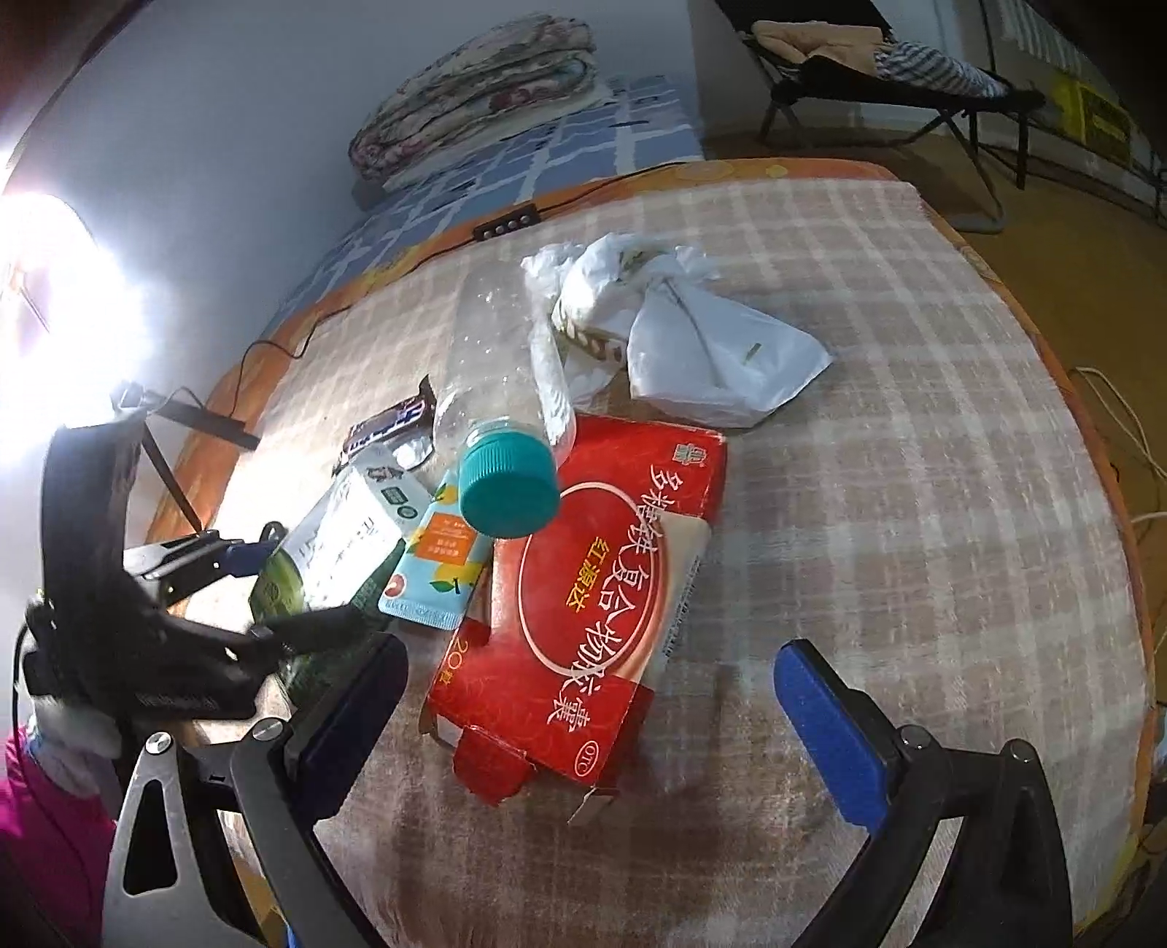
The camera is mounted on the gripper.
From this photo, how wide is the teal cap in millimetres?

roughly 30 millimetres

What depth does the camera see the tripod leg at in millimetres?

Looks like 327 millimetres.

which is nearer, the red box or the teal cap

The teal cap is the nearer one.

